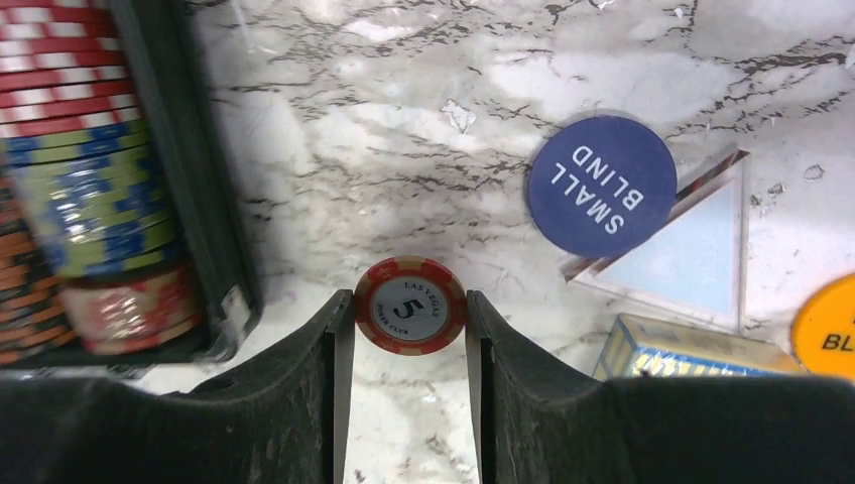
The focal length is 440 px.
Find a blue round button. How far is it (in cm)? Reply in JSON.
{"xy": [604, 170], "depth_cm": 14.4}
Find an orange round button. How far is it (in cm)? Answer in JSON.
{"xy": [824, 327], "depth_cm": 16.4}
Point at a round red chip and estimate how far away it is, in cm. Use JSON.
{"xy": [410, 294], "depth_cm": 14.7}
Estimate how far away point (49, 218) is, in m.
0.12
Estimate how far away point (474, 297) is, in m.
0.13
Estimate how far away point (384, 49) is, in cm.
14.1
